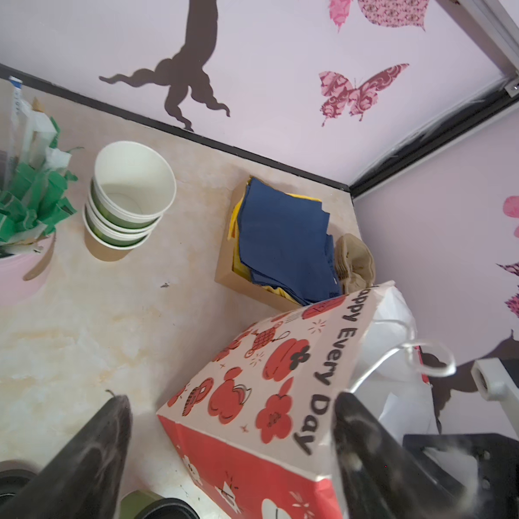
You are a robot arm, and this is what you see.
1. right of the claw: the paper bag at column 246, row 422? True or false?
true
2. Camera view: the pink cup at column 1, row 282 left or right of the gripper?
left
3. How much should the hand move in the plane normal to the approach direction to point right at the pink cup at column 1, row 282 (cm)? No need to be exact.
left 22cm / down 7cm
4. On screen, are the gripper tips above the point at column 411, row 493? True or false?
true
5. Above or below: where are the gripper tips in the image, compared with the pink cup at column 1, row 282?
below
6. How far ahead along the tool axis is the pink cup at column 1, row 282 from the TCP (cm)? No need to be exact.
~18cm
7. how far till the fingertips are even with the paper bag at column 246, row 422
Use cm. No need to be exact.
~9cm
